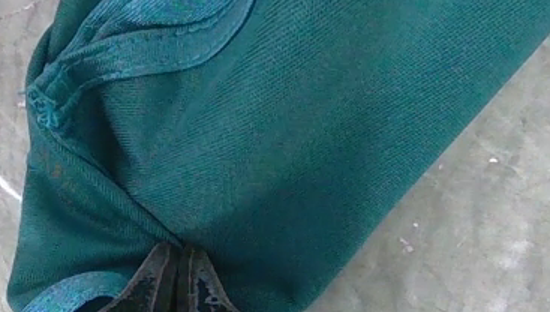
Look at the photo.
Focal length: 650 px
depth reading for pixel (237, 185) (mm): 133
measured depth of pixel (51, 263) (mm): 143
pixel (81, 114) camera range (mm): 139
